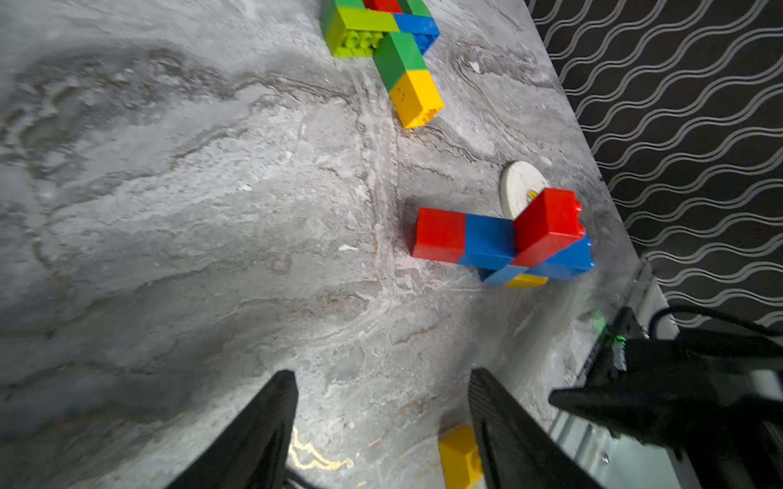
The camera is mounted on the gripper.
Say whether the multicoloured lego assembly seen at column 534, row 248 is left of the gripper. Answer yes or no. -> No
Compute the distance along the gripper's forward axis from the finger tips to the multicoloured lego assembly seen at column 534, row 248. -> Approximately 10.2 cm.
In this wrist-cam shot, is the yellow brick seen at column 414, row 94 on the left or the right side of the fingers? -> Easy: right.
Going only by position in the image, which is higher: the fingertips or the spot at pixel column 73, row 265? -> In the image, the spot at pixel column 73, row 265 appears higher than the fingertips.
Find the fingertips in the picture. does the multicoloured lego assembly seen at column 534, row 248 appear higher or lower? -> The multicoloured lego assembly seen at column 534, row 248 is higher in the picture.
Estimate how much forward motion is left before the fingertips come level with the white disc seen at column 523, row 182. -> 28.8 cm.
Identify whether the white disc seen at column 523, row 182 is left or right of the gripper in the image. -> The white disc seen at column 523, row 182? right.
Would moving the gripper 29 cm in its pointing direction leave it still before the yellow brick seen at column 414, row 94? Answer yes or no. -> No
